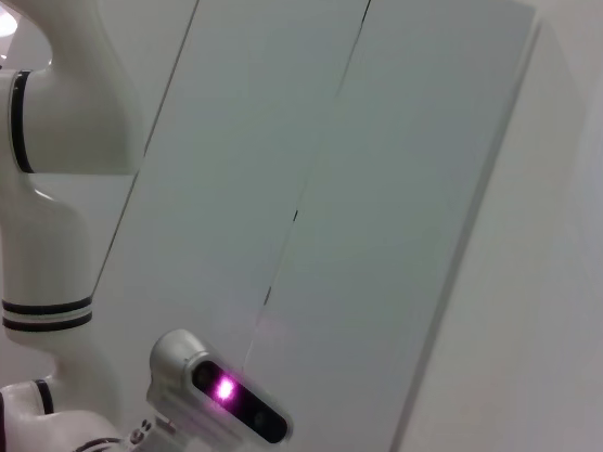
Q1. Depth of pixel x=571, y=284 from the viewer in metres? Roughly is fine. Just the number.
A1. 0.93

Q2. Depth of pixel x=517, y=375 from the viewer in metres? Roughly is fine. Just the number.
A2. 1.00

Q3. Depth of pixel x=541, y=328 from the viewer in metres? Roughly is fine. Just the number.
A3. 0.97

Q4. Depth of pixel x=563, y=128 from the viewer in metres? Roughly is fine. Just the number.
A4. 1.17

